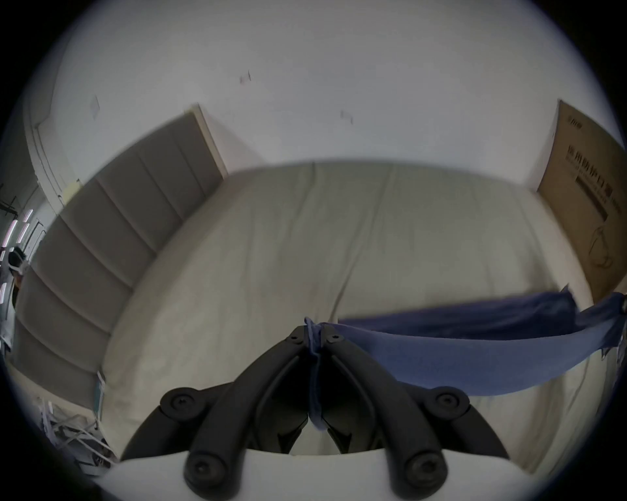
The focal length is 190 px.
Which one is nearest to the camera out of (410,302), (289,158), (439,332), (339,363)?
(339,363)

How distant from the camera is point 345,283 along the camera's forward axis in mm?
299

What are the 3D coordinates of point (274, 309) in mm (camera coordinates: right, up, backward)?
(-64, -94, -289)

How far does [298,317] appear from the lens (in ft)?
0.898

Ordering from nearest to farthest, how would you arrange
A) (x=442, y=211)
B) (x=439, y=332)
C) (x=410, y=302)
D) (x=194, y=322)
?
(x=439, y=332) < (x=410, y=302) < (x=194, y=322) < (x=442, y=211)

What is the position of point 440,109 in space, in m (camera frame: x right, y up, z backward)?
(0.409, 0.459, -0.387)

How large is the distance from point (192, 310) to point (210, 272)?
0.307 ft

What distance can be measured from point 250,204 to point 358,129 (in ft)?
1.442

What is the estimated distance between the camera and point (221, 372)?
0.742ft

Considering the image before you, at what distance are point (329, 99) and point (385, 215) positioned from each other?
44.3 centimetres

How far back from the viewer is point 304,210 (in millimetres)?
449

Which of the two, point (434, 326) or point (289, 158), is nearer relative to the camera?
point (434, 326)

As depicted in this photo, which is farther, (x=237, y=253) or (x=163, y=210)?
(x=163, y=210)

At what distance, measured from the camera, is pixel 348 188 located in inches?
18.96

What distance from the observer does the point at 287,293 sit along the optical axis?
305 millimetres

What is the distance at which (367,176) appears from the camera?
0.511m

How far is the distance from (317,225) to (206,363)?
0.346m

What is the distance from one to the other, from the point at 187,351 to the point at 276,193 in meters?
0.463

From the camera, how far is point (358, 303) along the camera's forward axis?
0.273 meters

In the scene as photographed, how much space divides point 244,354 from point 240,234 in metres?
0.284

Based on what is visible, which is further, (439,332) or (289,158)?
(289,158)

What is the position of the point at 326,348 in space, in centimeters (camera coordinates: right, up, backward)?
(0.6, -4.7, -8.3)

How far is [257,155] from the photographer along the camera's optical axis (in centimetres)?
70.0
